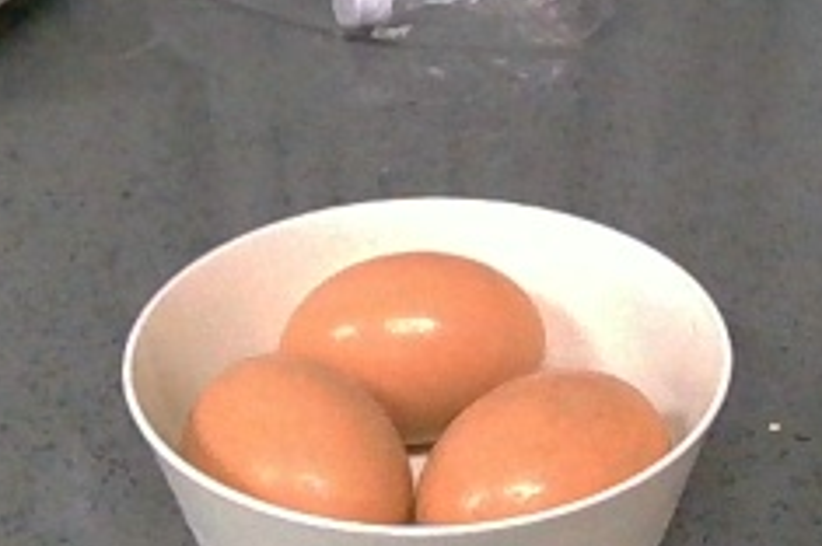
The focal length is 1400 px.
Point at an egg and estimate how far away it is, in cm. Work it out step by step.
Position in the image: (547, 439)
Endpoints: (417, 483), (652, 405)
Span in pixels = √((652 - 417)² + (483 - 405)²) = 248 px
Actual span ≈ 4.7 cm
Distance from the camera = focal length · actual span / span in pixels = 1400 · 4.7 / 248 = 26.5 cm
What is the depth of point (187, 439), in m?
0.265
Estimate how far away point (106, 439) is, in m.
0.324
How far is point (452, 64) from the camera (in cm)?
53.6
